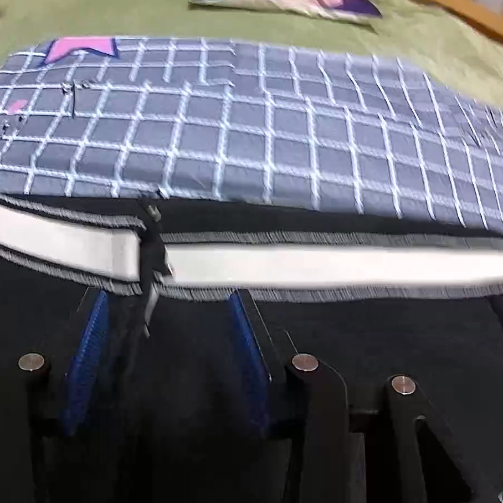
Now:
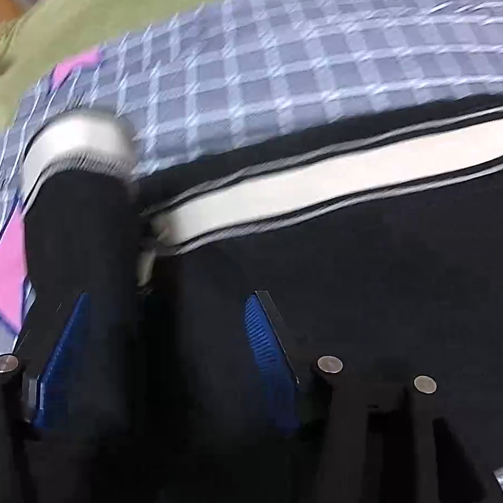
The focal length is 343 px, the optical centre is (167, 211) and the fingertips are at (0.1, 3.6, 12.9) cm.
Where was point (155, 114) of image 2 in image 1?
[179, 134]
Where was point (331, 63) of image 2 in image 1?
[360, 151]
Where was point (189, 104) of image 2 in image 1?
[221, 138]
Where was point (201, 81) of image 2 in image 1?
[234, 118]
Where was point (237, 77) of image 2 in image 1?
[272, 130]
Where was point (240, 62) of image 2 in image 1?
[275, 116]
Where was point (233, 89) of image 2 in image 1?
[268, 140]
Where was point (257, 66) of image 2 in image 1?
[291, 127]
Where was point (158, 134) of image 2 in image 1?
[179, 157]
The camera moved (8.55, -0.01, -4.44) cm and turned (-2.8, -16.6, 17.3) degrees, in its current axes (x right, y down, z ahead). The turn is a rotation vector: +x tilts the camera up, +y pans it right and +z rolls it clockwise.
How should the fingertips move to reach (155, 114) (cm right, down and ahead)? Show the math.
Same point in image 1: (179, 134)
Lens distortion: small
Without the rotation = (179, 134) rotated by (2.8, 16.6, -17.3) degrees = (253, 97)
Parallax in x = 253 - 155 = 98 px
Pixels from centre = 253 - 167 = 86 px
Depth = (focal length * move right - pixels from centre * move ahead) / parallax = (343 * 8.55 - 86 * (-4.44)) / 98 = (2932.65 - (-381.84)) / 98 = 3314.49 / 98 = 33.8 cm
Right of the camera: about -1.3 cm
Down from the camera: about -9.8 cm
From the fingertips = (right, down, depth) - fingertips = (-1.3, -9.8, 33.8) - (0.1, 3.6, 12.9) = (-1.4, -13.4, 20.9) cm
Between the fingers? no
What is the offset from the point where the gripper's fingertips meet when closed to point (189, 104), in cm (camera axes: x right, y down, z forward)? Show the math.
Same point in image 1: (221, 138)
Lens distortion: small
Without the rotation = (221, 138) rotated by (2.8, 16.6, -17.3) degrees = (300, 84)
Parallax in x = 300 - 189 = 111 px
Pixels from centre = 300 - 167 = 133 px
Depth = (focal length * move right - pixels from centre * move ahead) / parallax = (343 * 8.55 - 133 * (-4.44)) / 111 = (2932.65 - (-590.52)) / 111 = 3523.17 / 111 = 31.7 cm
Right of the camera: about 2.1 cm
Down from the camera: about -10.3 cm
From the fingertips = (right, down, depth) - fingertips = (2.1, -10.3, 31.7) - (0.1, 3.6, 12.9) = (2.0, -13.9, 18.8) cm
Between the fingers? no
